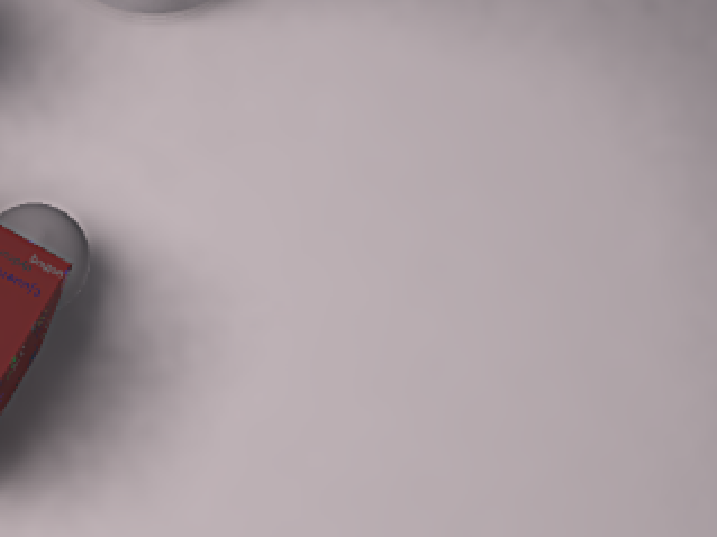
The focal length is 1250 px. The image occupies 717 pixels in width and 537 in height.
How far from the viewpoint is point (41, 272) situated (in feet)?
1.394

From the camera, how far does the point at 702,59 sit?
0.707 metres

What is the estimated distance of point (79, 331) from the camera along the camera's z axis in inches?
20.15

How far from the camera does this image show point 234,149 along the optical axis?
22.69 inches
